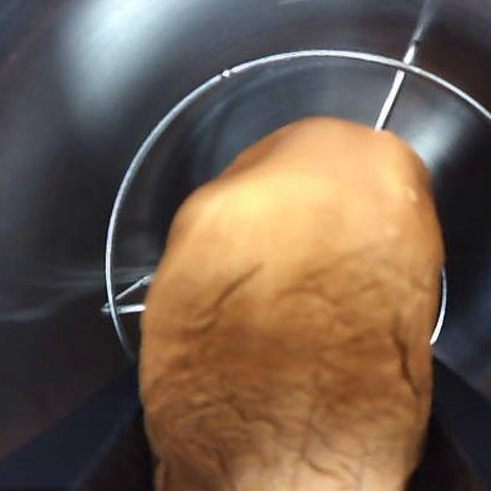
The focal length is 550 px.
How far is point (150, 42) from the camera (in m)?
0.126
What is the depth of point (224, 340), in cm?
7.8
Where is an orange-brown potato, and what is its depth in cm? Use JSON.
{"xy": [294, 328], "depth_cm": 7.6}
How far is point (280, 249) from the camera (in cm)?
7.6
